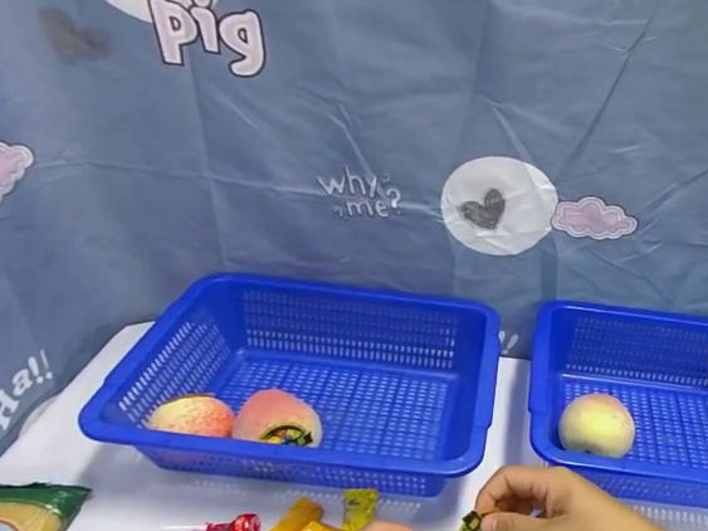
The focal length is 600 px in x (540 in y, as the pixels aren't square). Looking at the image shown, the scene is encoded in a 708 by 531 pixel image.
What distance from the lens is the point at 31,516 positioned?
571 mm

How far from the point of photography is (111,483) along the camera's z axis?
0.626m

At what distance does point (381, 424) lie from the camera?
2.185 ft

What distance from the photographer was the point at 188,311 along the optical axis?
2.300 feet

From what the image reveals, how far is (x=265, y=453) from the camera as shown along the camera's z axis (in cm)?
52.5

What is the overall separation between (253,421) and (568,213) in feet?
1.290

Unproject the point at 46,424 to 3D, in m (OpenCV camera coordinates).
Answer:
(-0.311, 0.188, 0.712)

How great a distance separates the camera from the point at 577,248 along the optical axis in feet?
2.133

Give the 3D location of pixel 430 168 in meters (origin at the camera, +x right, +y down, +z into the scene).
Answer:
(0.078, -0.111, 0.629)

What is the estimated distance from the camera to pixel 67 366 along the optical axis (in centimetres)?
77.3

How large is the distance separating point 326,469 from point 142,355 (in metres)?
0.214

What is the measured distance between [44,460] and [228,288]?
255mm

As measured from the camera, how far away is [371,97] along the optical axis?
0.594 meters

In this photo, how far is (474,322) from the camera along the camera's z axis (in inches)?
27.22

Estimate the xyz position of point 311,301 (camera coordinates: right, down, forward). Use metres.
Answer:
(-0.047, 0.047, 0.731)
